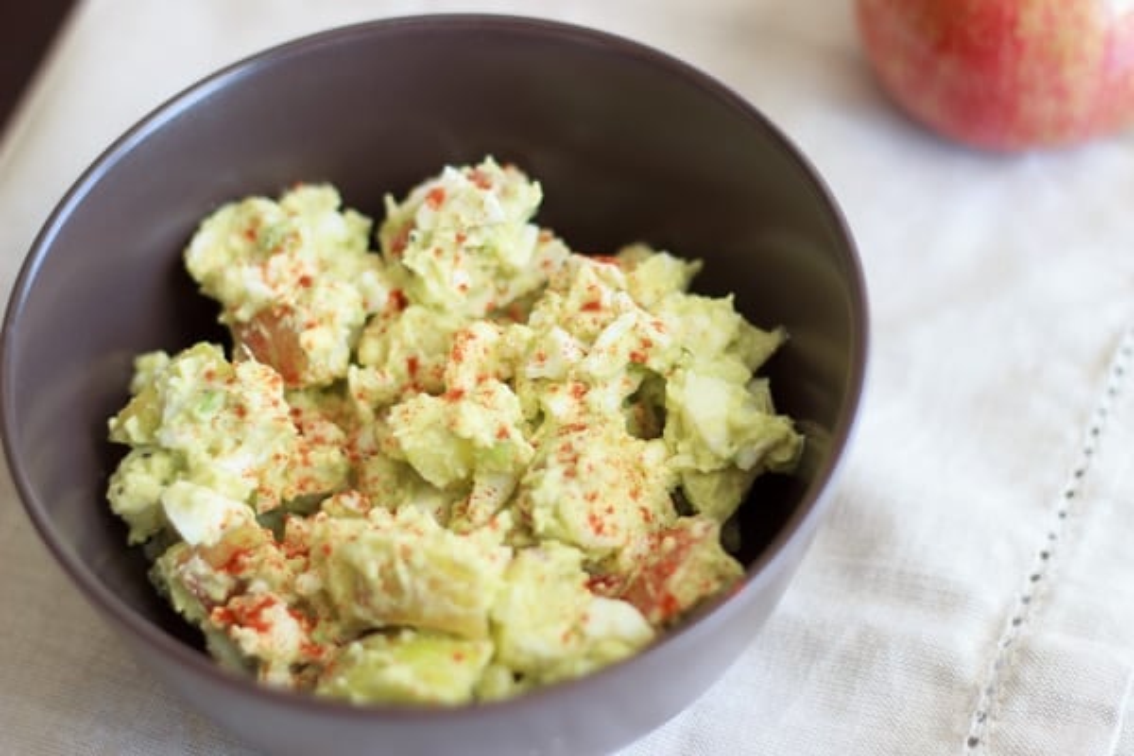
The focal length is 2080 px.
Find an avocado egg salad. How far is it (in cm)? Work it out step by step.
Location: (443, 443)
Endpoints: (114, 471), (794, 431)
Size in the image = sqrt((794 - 114)**2 + (471 - 431)**2) = 681 px
Physical size ~ 11.0 cm
Depth = focal length * physical size / size in the image = 2080 * 11.0 / 681 = 33.6 cm
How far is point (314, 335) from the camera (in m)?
0.347
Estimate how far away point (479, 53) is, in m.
0.374
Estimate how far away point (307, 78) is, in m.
0.371
